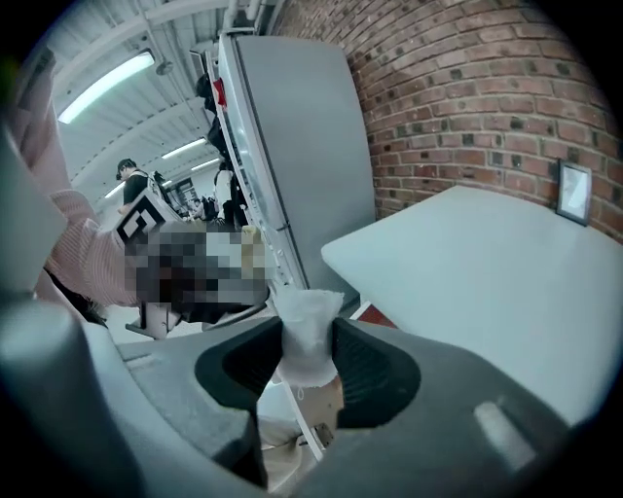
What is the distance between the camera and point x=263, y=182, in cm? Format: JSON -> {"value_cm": 49.1}
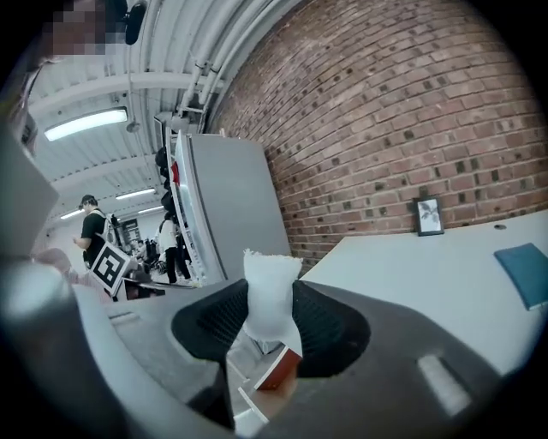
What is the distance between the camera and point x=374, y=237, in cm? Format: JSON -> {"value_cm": 51.6}
